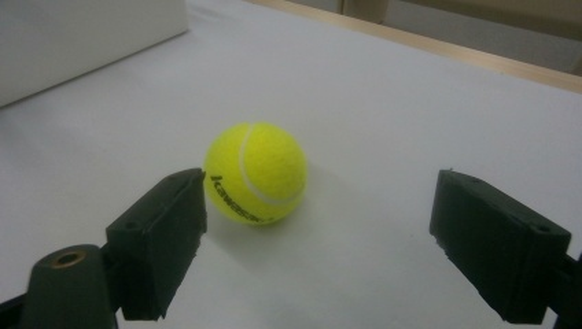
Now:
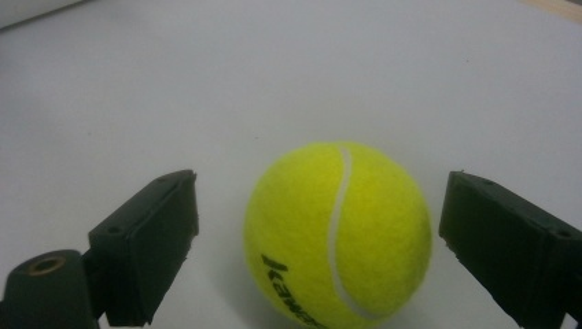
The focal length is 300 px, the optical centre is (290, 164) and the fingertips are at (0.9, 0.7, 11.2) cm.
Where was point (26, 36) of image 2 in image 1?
[55, 95]
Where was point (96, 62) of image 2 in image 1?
[107, 106]
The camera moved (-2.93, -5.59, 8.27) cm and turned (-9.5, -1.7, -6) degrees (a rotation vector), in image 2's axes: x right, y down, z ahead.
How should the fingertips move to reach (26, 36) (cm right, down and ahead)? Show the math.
Same point in image 1: (55, 95)
Lens distortion: small
With the camera's turn undone = (55, 95) rotated by (9.5, 1.7, 6) degrees = (67, 17)
Shift in x = 67 − 26 = 41 px
Pixels from centre = 67 − 290 = -223 px
Depth = (focal length × move right − pixels from centre × move ahead) ÷ shift = (300 × (-2.93) − (-223) × 8.27) ÷ 41 = (-879 − (-1844.21)) ÷ 41 = 965.21 ÷ 41 = 23.5 cm
Right of the camera ≈ -20.9 cm
Down from the camera ≈ -10.1 cm
Offset = (right, down, depth) − fingertips = (-20.9, -10.1, 23.5) − (0.9, 0.7, 11.2) = (-21.8, -10.8, 12.3) cm
Is that point where the fingertips would close? no
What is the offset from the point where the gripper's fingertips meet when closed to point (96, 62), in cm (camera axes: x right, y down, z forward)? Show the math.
Same point in image 1: (107, 106)
Lens distortion: small
With the camera's turn undone = (107, 106) rotated by (9.5, 1.7, 6) degrees = (120, 34)
Shift in y = 34 − 62 = -28 px
Pixels from centre = 34 − 164 = -130 px
Depth = (focal length × move down − pixels from centre × move ahead) ÷ shift = (300 × (-5.59) − (-130) × 8.27) ÷ (-28) = (-1677 − (-1075.1)) ÷ (-28) = -601.9 ÷ (-28) = 21.5 cm
Right of the camera ≈ -14.1 cm
Down from the camera ≈ -7.4 cm
Offset = (right, down, depth) − fingertips = (-14.1, -7.4, 21.5) − (0.9, 0.7, 11.2) = (-15.0, -8.1, 10.3) cm
Is that point where the fingertips would close? no
